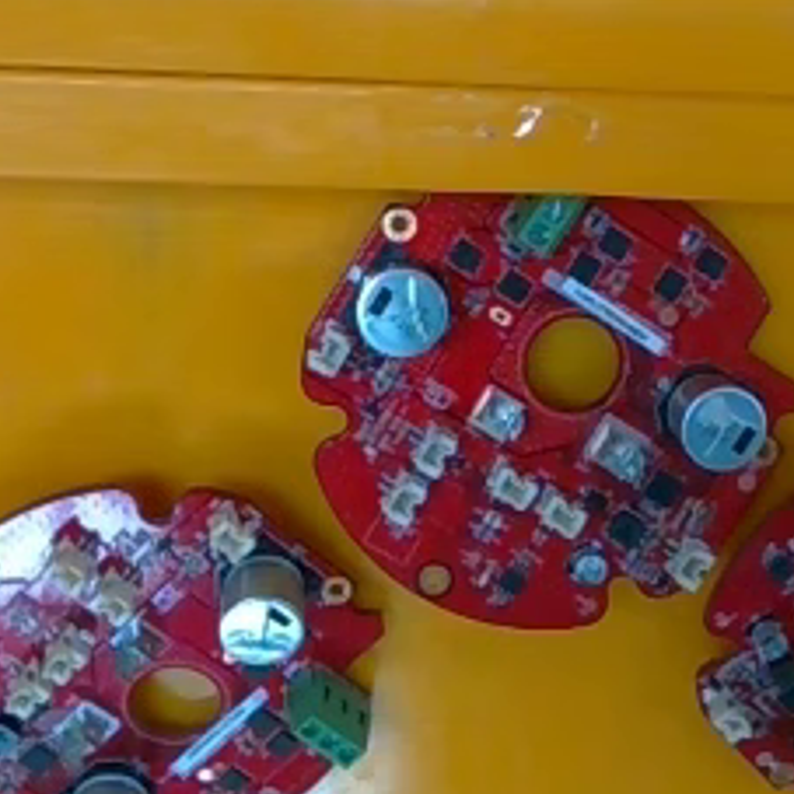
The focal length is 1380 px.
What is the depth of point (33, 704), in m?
0.275
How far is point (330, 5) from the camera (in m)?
0.185
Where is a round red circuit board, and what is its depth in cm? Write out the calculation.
Location: (449, 459)
Endpoints: (348, 412), (785, 412)
Apparent span = 785 − 348 = 437 px
Physical span ≈ 8.6 cm
Distance from the camera = focal length × physical span / apparent span = 1380 × 8.6 / 437 = 27.2 cm
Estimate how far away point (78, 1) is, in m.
0.183
